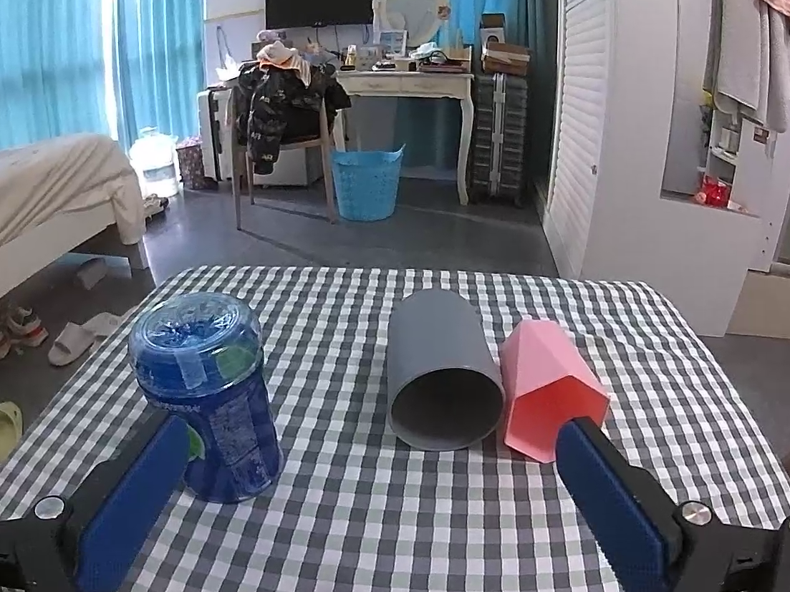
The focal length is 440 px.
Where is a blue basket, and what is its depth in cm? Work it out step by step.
Location: (367, 184)
Endpoints: (333, 185), (398, 184)
Size in the image = √((398 - 333)² + (185 - 184)²) = 65 px
Real size ≈ 30.5 cm
Depth = focal length · real size / size in the image = 440 · 30.5 / 65 = 206.5 cm
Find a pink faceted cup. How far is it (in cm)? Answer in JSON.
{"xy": [546, 394], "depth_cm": 23.4}
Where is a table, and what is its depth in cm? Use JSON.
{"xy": [374, 523], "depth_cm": 22.0}
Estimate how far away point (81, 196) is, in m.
1.272
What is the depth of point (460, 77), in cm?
203.0
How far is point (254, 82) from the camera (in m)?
1.603
